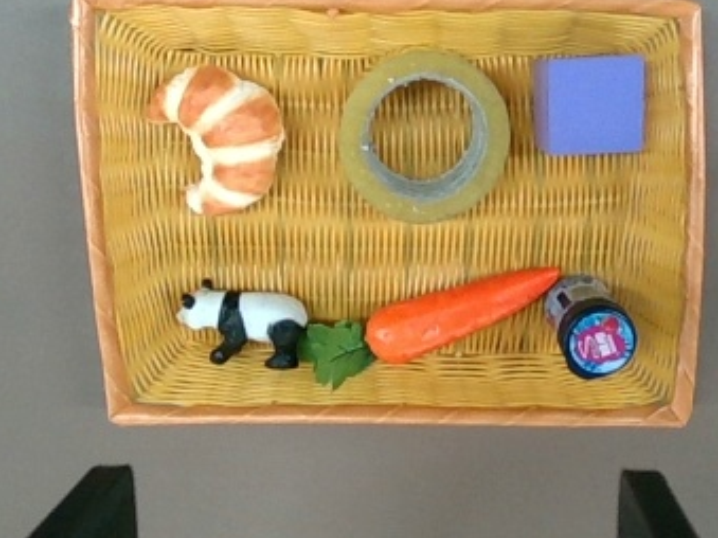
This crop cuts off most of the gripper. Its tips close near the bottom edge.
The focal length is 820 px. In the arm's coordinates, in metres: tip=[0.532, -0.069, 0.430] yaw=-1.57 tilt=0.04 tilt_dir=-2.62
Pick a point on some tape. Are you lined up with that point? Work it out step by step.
Tape: pixel (418, 200)
Where the gripper would land: (402, 222)
Gap right in the image ≈ 0.011 m
Gap up in the image ≈ 0.021 m
Image right, in the arm's axes = (cos(yaw), sin(yaw)) = (cos(-1.57), sin(-1.57)) = (0.001, -1.000)
Image up, in the arm's axes = (-sin(yaw), cos(yaw)) = (1.000, 0.001)
Move = gap right · image right + gap up · image up = 0.011 · (0.001, -1.000) + 0.021 · (1.000, 0.001) = (0.021, -0.011) m
Target = tip + move = (0.532, -0.069) + (0.021, -0.011) = (0.553, -0.080) m
Length of the move = √(0.021² + (-0.011)²) = 0.024 m
Lined up (within 0.02 m)? 0.024 ≥ 0.02, so no
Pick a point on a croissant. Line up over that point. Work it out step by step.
Croissant: pixel (231, 119)
Where the gripper would land: (402, 222)
Gap right in the image ≈ -0.107 m
Gap up in the image ≈ 0.075 m
Image right, in the arm's axes = (cos(yaw), sin(yaw)) = (cos(-1.57), sin(-1.57)) = (0.001, -1.000)
Image up, in the arm's axes = (-sin(yaw), cos(yaw)) = (1.000, 0.001)
Move = gap right · image right + gap up · image up = -0.107 · (0.001, -1.000) + 0.075 · (1.000, 0.001) = (0.075, 0.107) m
Target = tip + move = (0.532, -0.069) + (0.075, 0.107) = (0.607, 0.038) m
Length of the move = √(0.075² + 0.107²) = 0.131 m
Lined up before moving (within 0.02 m)? 0.131 ≥ 0.02, so no
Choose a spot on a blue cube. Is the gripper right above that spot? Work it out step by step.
Blue cube: pixel (587, 98)
Where the gripper would land: (402, 222)
Gap right in the image ≈ 0.119 m
Gap up in the image ≈ 0.085 m
Image right, in the arm's axes = (cos(yaw), sin(yaw)) = (cos(-1.57), sin(-1.57)) = (0.001, -1.000)
Image up, in the arm's axes = (-sin(yaw), cos(yaw)) = (1.000, 0.001)
Move = gap right · image right + gap up · image up = 0.119 · (0.001, -1.000) + 0.085 · (1.000, 0.001) = (0.085, -0.119) m
Target = tip + move = (0.532, -0.069) + (0.085, -0.119) = (0.617, -0.188) m
Length of the move = √(0.085² + (-0.119)²) = 0.146 m
Lined up (within 0.02 m)? 0.146 ≥ 0.02, so no
